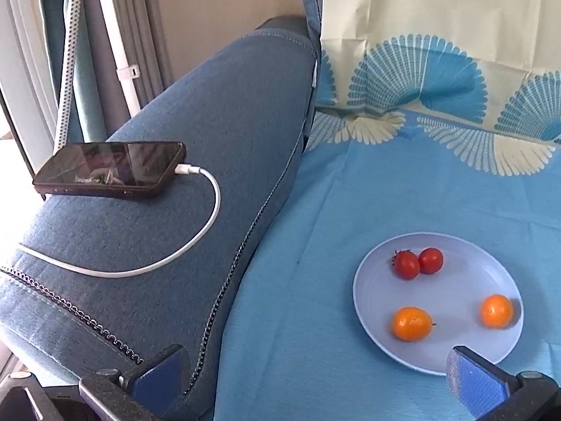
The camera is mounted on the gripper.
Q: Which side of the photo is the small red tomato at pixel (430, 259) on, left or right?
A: right
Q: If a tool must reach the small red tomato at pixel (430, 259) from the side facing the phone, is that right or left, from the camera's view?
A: left
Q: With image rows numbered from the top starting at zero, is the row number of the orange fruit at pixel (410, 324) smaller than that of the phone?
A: no
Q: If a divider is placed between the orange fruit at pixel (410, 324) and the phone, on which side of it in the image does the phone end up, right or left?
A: left
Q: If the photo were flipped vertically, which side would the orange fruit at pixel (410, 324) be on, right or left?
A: right
